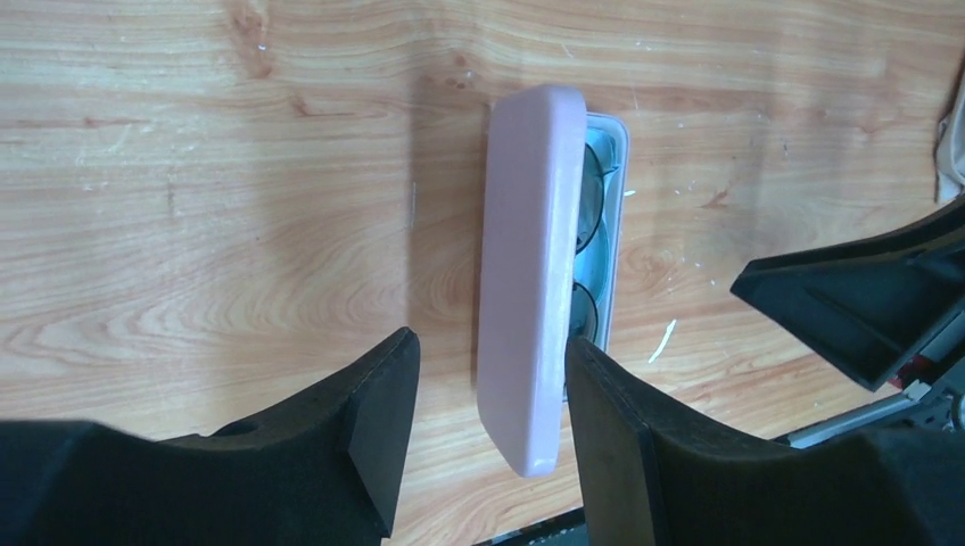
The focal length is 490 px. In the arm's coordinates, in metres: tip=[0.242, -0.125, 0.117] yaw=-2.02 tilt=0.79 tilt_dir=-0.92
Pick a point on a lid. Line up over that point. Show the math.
Lid: pixel (537, 122)
Where the gripper would land: (400, 277)
Gap right in the picture ≈ 0.033 m
Gap up in the picture ≈ 0.069 m
Picture right, in the arm's axes = (cos(yaw), sin(yaw)) = (cos(-2.02), sin(-2.02)) = (-0.434, -0.901)
Picture up, in the arm's axes = (-sin(yaw), cos(yaw)) = (0.901, -0.434)
Move = gap right × picture right + gap up × picture up = 0.033 × (-0.434, -0.901) + 0.069 × (0.901, -0.434) = (0.048, -0.060) m
New position = tip + move = (0.242, -0.125) + (0.048, -0.060) = (0.290, -0.185) m
Distance to move = √(0.048² + (-0.060)²) = 0.077 m
Lined up before moving (within 0.02 m)? 0.077 ≥ 0.02, so no
